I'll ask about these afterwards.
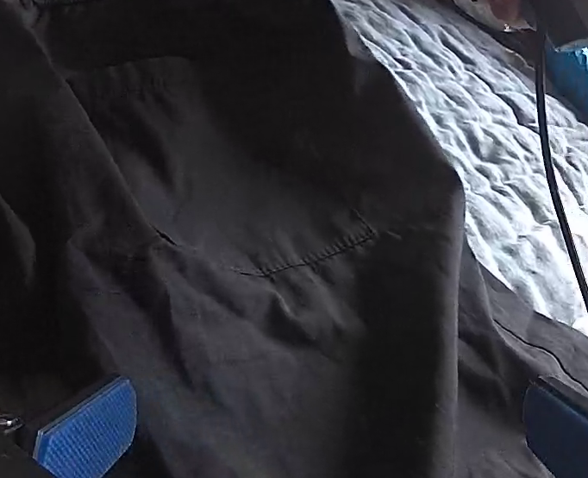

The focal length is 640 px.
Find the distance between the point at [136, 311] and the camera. 9.2 in.
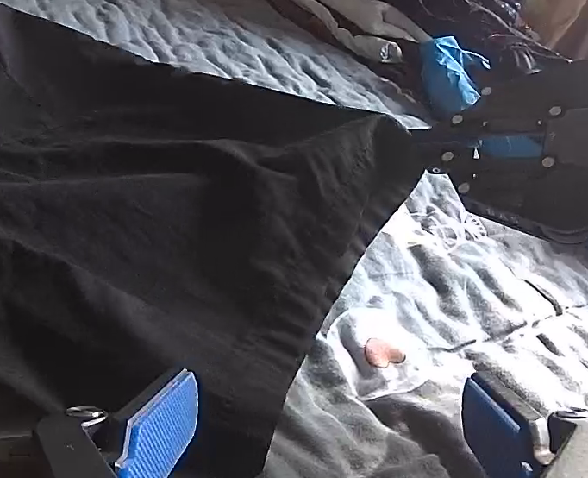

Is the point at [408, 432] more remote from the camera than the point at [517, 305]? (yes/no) No.
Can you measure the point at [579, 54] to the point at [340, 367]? 55.2 in.
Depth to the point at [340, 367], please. 12.8 in.
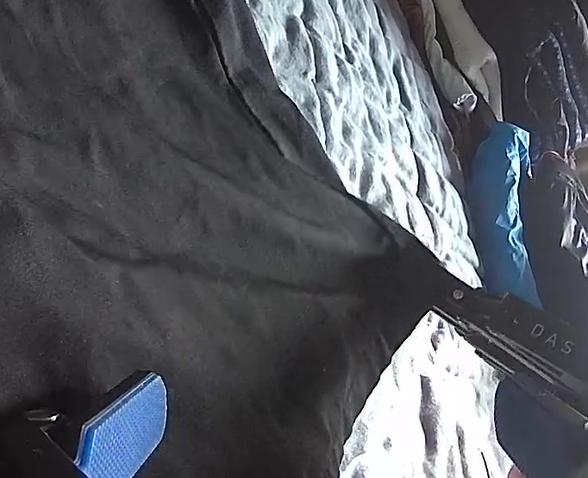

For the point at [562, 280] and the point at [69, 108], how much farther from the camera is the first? 16.4 in.
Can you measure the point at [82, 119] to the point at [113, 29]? 1.8 in.
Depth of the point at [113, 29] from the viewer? 8.8 in.
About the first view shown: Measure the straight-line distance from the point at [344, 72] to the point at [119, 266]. 6.8 in.
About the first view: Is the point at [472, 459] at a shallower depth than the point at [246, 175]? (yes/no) Yes.
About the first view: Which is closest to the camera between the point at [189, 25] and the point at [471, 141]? The point at [189, 25].
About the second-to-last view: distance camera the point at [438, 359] 14.1 in.
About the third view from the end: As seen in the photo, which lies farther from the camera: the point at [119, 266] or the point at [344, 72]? The point at [344, 72].
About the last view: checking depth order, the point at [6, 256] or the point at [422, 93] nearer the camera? The point at [6, 256].
